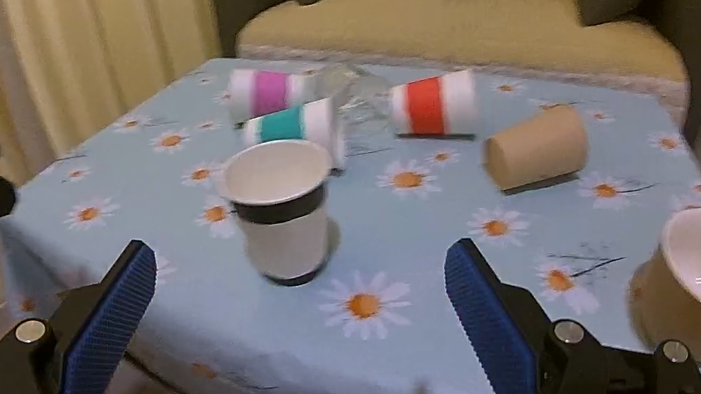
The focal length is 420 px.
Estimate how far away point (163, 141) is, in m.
0.53
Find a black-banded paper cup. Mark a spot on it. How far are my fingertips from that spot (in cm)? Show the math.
Where the fingertips would meet: at (301, 253), depth: about 12.9 cm
Black-banded paper cup: at (273, 184), depth: about 27.9 cm
Forward = object depth - fingertip depth = 27.9 - 12.9 = 15.0 cm
Right of the fingertips: about -1.8 cm
Down from the fingertips: about -0.5 cm
Straight-line distance = sqrt(forward^2 + right^2 + down^2) = sqrt(15.0^2 + (-1.8)^2 + (-0.5)^2) = 15.1 cm
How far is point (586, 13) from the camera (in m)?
0.80
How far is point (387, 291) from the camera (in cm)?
28.2
